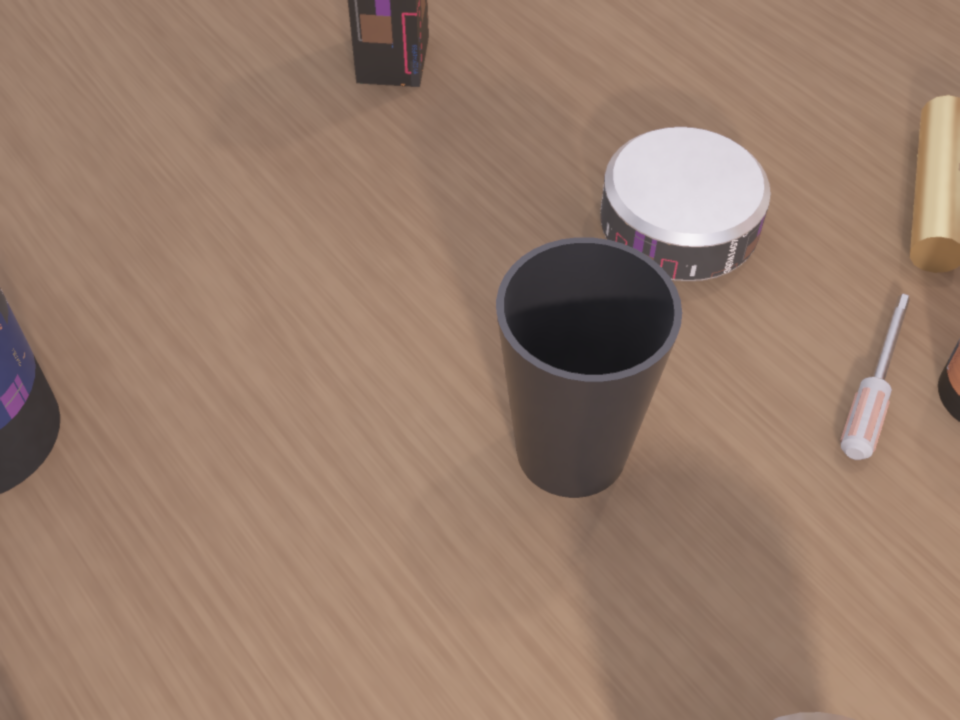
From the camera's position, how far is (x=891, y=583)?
0.508m

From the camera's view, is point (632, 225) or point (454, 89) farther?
point (454, 89)

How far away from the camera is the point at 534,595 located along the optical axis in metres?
0.505

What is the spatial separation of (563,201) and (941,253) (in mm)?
197

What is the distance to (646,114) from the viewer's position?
686mm

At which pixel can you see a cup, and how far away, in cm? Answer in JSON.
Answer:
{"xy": [585, 333], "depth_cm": 52.2}

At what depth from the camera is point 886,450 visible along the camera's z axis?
1.800 feet

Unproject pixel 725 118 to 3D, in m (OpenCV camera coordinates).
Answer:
(0.142, -0.140, 0.684)

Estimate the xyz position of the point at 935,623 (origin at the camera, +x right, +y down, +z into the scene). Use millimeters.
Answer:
(192, 111, 497)

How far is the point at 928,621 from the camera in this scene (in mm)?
498

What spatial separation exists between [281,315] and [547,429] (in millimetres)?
178

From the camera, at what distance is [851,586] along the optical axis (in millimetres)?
507

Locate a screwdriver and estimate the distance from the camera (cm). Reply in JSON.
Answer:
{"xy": [873, 395], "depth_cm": 54.9}

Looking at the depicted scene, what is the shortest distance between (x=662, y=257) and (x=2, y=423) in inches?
12.57

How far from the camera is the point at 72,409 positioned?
0.561 metres

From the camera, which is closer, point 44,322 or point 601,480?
point 601,480

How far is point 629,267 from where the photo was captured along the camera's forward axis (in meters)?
0.486

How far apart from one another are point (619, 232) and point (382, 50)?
18.6cm

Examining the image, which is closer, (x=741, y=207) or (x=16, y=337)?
(x=16, y=337)
